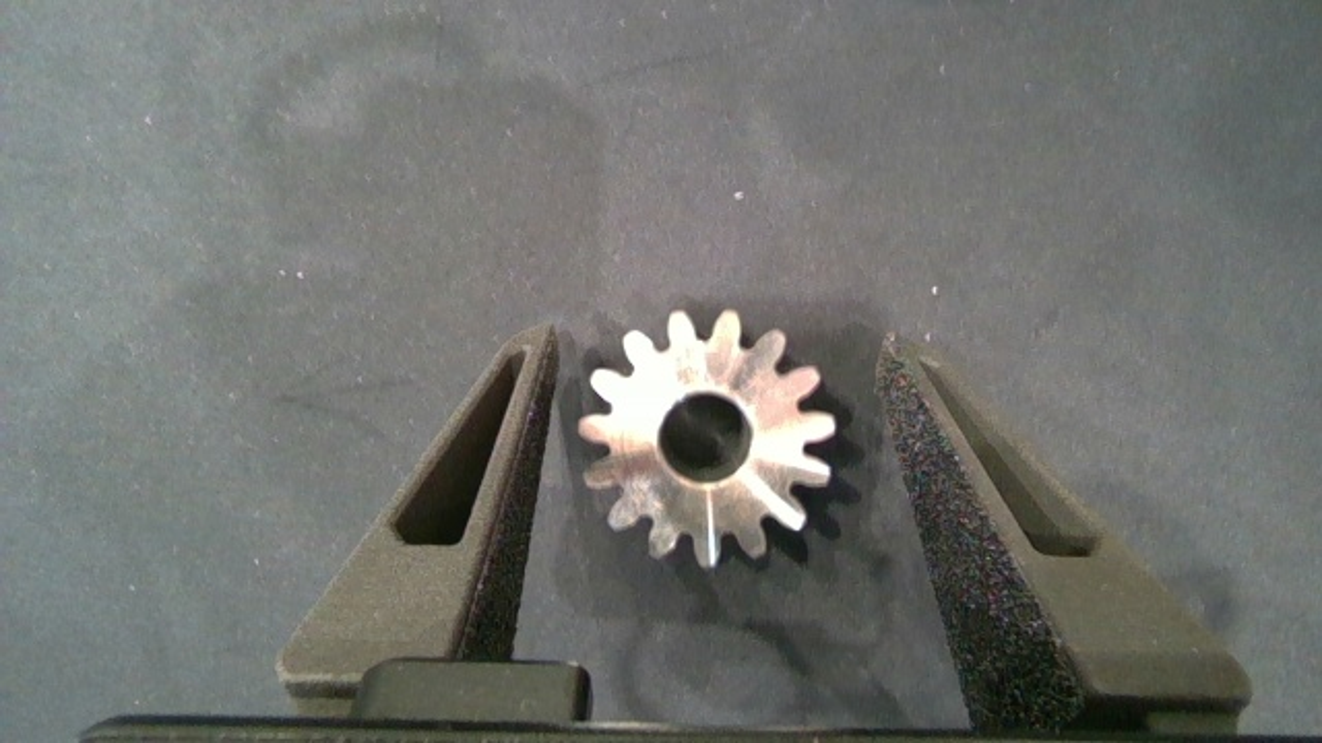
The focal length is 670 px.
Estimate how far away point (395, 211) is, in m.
0.136
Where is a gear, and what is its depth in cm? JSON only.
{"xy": [705, 432], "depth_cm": 13.2}
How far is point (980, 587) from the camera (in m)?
0.085
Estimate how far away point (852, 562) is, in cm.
13.6
